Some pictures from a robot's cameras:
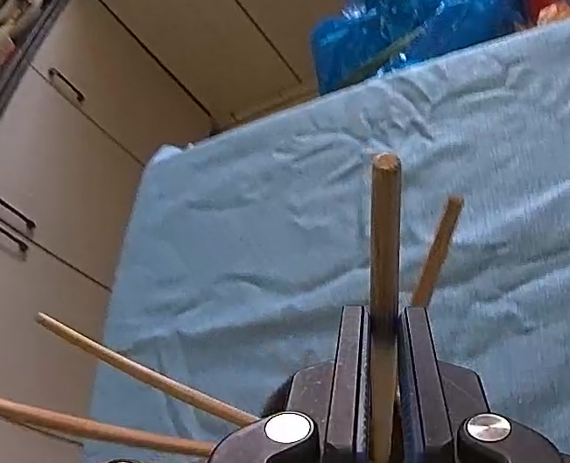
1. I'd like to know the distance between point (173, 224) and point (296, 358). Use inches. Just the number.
8.7
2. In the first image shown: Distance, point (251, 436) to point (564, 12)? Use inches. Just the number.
27.4
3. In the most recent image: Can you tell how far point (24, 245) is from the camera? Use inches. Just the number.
43.0
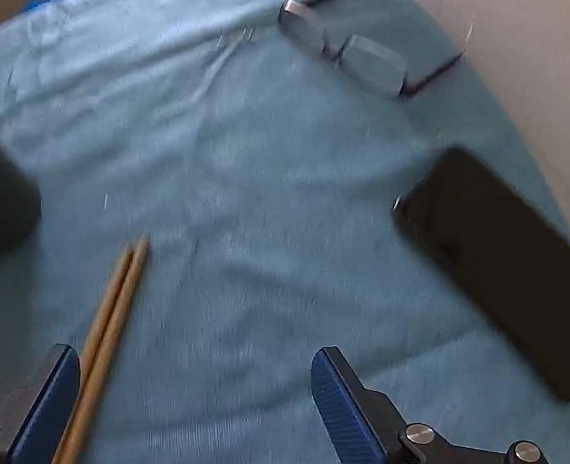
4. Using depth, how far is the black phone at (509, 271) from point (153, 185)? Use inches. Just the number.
8.9
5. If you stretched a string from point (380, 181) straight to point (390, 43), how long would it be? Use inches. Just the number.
5.7
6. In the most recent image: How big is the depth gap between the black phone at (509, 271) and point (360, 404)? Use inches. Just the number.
4.7
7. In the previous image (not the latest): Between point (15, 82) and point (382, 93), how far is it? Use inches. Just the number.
40.2
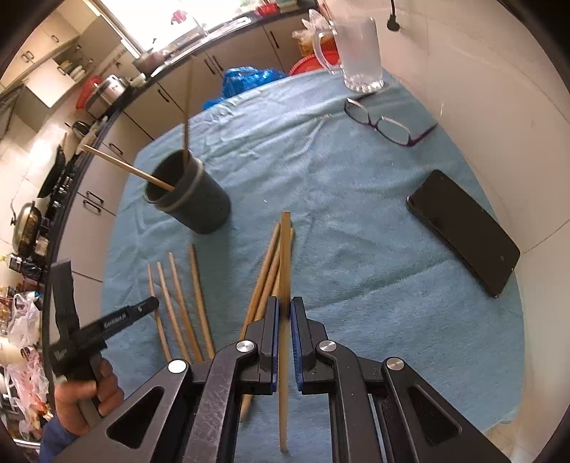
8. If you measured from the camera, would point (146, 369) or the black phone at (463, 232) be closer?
black phone at (463, 232)
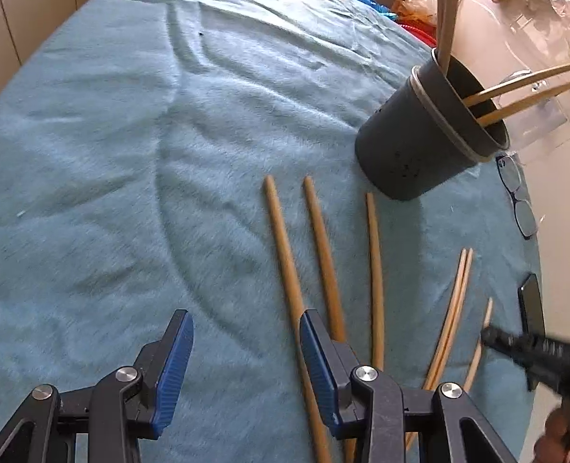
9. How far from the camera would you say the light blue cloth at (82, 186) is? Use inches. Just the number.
5.3
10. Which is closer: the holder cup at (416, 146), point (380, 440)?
point (380, 440)
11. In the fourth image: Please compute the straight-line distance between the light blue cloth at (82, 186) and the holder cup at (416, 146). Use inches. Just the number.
8.1
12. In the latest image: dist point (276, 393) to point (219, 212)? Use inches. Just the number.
4.2
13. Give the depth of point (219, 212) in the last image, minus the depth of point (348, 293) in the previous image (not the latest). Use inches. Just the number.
-2.0
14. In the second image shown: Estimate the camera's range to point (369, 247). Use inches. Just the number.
8.8
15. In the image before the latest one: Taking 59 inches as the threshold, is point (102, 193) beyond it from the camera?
No.
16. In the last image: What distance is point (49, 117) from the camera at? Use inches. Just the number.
5.3
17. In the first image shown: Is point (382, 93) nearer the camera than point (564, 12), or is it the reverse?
point (382, 93)
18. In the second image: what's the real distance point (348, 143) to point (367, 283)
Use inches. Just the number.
3.8
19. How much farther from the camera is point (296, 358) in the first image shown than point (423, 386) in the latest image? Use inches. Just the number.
7.8
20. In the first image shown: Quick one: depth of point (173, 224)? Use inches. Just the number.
21.3
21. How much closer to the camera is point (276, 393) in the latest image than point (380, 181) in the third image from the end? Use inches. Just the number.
3.9
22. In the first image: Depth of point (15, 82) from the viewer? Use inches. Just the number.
44.7
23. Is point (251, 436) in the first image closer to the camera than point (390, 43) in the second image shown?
Yes.
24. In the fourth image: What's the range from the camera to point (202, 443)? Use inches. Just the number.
4.7
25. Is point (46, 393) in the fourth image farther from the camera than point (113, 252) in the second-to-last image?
No.
